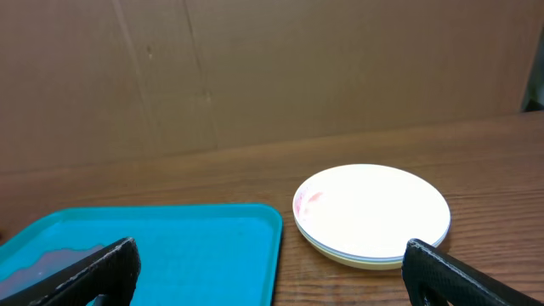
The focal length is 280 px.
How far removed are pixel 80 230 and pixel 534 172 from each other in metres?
0.69

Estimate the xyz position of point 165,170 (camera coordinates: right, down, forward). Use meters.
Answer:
(-0.222, 0.039, 0.588)

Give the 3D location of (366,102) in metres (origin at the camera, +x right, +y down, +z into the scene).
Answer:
(0.205, -0.105, 0.582)

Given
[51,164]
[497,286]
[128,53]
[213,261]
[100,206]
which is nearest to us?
[497,286]

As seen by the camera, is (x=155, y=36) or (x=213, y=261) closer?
(x=213, y=261)

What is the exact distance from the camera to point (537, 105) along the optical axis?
565 millimetres

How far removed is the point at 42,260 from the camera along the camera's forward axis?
37.9 centimetres

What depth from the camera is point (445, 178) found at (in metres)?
0.41

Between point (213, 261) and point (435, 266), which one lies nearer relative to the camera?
point (435, 266)

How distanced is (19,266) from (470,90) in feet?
2.71

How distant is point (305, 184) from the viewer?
0.40 metres

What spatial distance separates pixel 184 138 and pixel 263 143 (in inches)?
7.28

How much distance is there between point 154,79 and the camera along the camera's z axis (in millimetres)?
587

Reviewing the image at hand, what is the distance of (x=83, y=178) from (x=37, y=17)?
0.34 m

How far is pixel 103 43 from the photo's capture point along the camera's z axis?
561 mm

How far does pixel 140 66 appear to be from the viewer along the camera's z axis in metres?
0.58

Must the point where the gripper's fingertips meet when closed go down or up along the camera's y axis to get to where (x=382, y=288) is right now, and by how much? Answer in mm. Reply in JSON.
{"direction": "down", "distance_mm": 101}

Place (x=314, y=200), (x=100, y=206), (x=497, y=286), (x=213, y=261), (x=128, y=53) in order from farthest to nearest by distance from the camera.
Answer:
1. (x=128, y=53)
2. (x=100, y=206)
3. (x=314, y=200)
4. (x=213, y=261)
5. (x=497, y=286)

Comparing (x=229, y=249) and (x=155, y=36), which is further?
(x=155, y=36)

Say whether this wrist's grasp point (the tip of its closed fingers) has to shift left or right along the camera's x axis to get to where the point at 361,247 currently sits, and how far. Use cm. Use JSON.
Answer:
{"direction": "right", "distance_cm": 10.6}

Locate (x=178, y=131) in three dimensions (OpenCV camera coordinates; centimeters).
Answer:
(-21.1, -4.8, 63.6)

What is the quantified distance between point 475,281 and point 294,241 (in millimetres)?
293

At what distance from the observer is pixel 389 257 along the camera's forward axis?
0.28m

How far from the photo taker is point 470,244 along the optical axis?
0.991 ft

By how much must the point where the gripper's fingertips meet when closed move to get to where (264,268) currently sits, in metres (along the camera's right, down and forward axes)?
(-0.005, 0.097, 0.218)

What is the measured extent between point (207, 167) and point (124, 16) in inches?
13.27

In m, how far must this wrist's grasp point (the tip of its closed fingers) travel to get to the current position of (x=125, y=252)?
0.05
